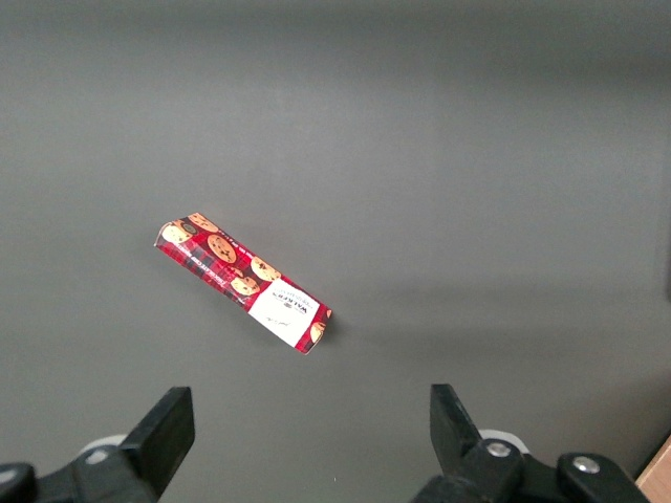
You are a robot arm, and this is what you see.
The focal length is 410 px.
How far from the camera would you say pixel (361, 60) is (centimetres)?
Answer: Around 51.5 cm
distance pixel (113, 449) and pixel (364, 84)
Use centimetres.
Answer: Around 50.8 cm
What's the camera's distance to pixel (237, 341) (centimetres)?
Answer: Around 57.7 cm
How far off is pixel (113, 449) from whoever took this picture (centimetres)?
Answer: Around 9.9 cm
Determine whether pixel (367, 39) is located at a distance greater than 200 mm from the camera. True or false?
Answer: True
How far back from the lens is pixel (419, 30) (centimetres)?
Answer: Around 50.8 cm
